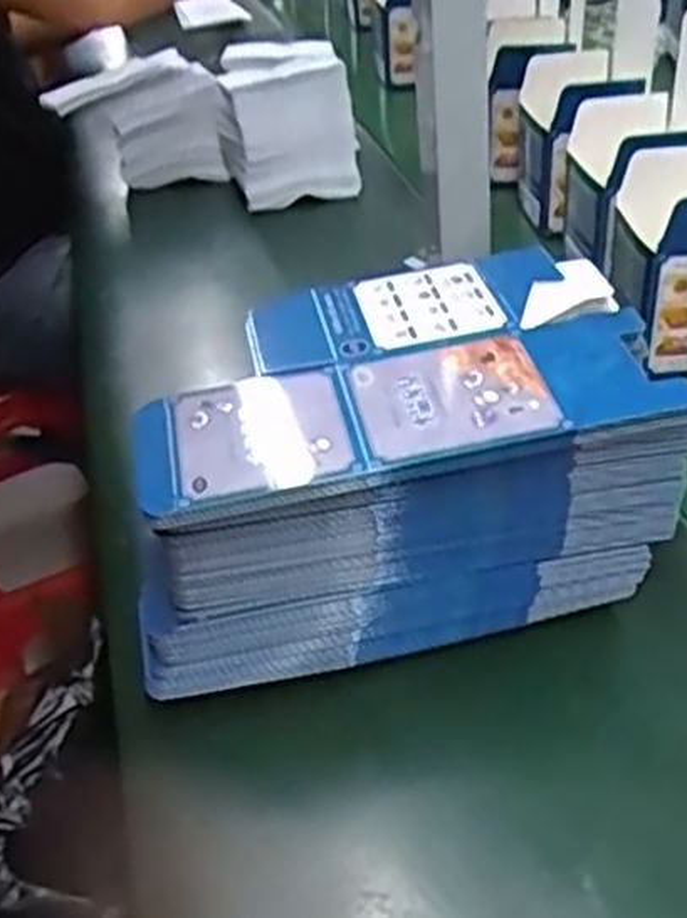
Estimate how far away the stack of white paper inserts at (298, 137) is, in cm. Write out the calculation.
Edges: (283, 43), (283, 209)
Physical span: about 15.2 cm
Span in the image = 209 - 43 = 166 px
Focal length: about 1020 px
Depth = focal length * physical span / span in the image = 1020 * 15.2 / 166 = 93.4 cm
